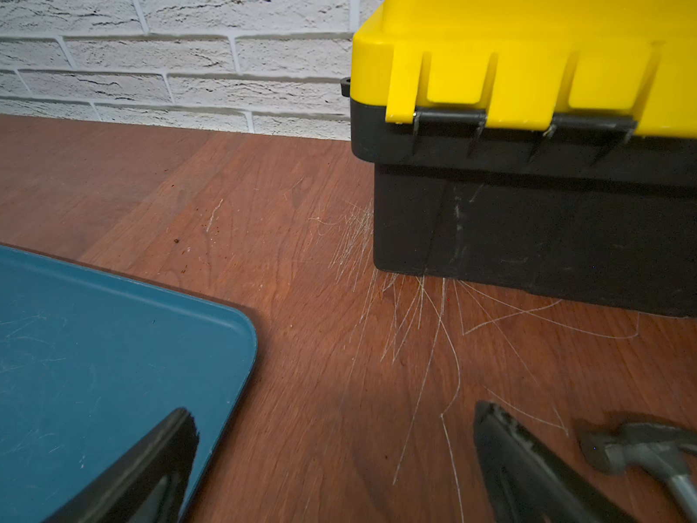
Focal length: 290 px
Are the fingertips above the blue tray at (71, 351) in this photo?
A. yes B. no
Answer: B
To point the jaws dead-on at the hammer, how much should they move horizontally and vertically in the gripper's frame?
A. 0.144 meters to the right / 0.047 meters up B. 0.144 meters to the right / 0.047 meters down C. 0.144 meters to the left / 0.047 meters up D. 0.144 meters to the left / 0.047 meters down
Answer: B
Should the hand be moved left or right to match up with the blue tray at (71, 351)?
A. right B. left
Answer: B
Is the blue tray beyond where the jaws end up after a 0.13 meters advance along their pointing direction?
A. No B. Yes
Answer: A
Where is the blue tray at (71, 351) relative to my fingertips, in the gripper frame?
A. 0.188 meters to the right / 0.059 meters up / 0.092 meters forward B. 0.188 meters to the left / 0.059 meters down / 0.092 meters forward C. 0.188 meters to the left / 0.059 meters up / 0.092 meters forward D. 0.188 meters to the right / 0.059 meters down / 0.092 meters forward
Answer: B
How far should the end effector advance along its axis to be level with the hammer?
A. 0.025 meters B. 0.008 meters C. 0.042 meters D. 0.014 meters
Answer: A
